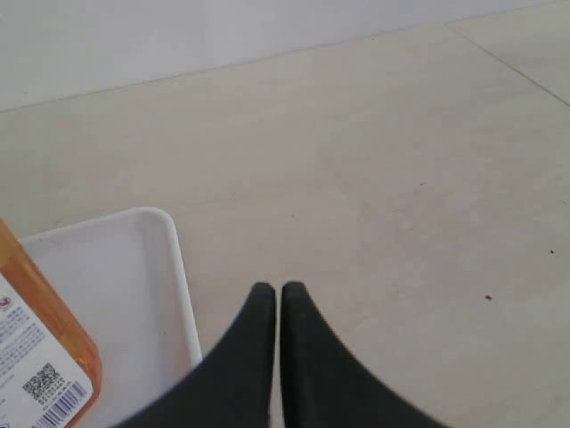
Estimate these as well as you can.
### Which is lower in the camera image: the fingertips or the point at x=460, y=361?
The point at x=460, y=361 is lower in the camera image.

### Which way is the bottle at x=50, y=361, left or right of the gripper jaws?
For the bottle at x=50, y=361, it's left.

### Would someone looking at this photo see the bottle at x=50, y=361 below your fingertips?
Yep.

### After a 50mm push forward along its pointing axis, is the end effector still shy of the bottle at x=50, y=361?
yep

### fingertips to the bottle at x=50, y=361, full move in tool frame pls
The gripper should go 112mm to the left, 78mm down and 72mm forward.

